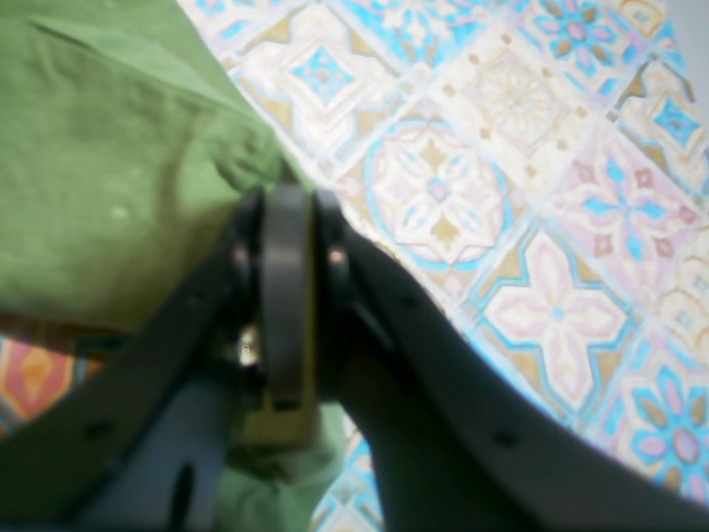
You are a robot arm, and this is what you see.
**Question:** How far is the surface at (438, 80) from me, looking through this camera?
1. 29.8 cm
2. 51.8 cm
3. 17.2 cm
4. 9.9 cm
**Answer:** 1

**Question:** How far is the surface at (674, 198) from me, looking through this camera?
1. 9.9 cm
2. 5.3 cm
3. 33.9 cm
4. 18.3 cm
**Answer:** 3

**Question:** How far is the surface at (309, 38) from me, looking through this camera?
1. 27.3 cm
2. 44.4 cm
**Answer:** 1

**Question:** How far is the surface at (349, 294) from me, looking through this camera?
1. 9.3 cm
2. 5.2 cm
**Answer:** 1

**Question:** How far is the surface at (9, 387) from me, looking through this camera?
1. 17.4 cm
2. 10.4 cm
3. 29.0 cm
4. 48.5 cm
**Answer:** 1

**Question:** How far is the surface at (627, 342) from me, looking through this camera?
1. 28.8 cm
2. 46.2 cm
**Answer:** 1

